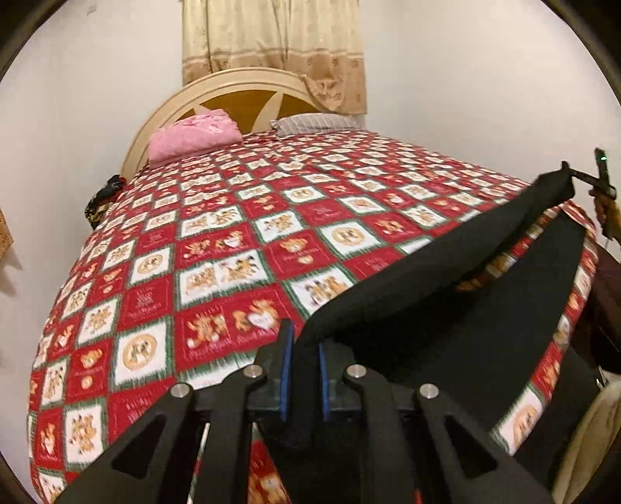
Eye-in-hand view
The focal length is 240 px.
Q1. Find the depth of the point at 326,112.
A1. 1.638 metres.

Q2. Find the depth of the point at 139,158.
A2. 1.279 metres.

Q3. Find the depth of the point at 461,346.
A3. 0.163 metres.

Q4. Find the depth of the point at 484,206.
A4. 0.438 metres.

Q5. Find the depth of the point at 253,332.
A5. 0.255 metres.

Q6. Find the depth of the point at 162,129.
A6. 1.090 metres.

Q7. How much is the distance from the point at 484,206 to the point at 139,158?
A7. 1.922 metres.

